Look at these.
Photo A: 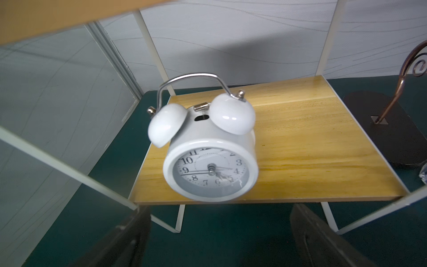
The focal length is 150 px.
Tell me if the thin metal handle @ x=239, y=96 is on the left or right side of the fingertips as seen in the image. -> right
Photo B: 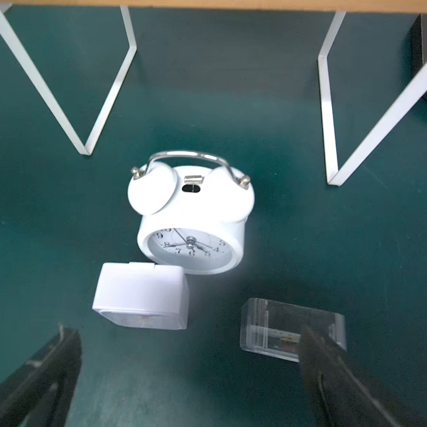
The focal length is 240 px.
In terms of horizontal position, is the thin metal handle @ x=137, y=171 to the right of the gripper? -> no
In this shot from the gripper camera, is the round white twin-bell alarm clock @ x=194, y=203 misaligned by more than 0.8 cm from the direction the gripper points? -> yes
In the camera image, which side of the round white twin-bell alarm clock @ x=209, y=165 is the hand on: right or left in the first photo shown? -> right
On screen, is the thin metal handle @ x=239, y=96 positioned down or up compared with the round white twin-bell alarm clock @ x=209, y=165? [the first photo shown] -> up
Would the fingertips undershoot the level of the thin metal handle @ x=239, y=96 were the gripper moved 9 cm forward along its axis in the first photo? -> no
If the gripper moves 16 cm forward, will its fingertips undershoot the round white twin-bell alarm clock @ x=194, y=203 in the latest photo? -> no
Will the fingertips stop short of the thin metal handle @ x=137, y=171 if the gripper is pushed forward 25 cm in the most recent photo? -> no
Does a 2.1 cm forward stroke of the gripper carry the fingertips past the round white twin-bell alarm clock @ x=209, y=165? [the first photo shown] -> no
